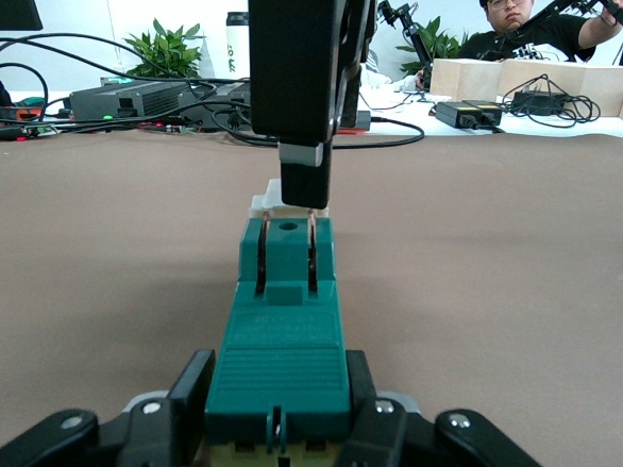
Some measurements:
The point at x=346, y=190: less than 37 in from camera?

Yes.

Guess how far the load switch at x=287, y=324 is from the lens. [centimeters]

15.0 cm.

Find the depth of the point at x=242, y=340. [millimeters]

143 mm.

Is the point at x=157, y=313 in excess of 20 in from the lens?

No.

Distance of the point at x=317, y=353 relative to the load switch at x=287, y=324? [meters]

0.018 m.

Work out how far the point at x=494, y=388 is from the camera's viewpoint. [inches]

6.4 in.

